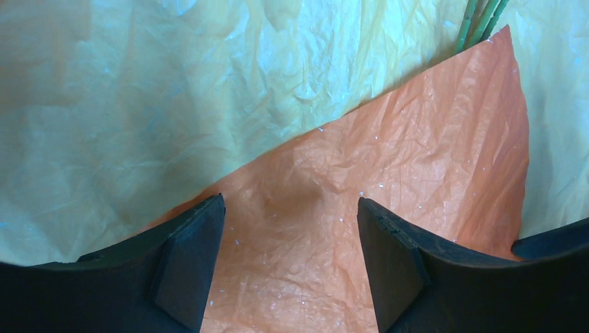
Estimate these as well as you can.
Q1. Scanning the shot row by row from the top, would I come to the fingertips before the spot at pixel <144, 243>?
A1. yes

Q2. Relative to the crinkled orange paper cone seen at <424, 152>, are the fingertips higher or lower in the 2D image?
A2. lower

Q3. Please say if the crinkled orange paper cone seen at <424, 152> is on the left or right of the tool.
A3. right

